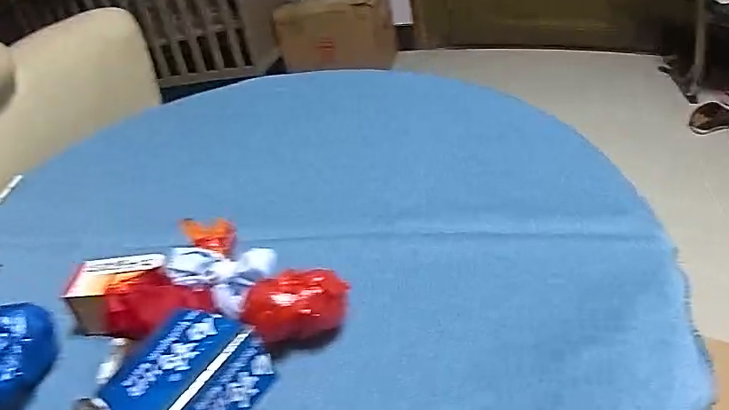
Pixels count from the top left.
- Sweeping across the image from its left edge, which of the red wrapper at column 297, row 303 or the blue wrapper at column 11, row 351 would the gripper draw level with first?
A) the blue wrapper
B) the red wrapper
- A
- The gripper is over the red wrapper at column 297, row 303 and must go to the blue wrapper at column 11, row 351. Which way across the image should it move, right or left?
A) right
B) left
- B
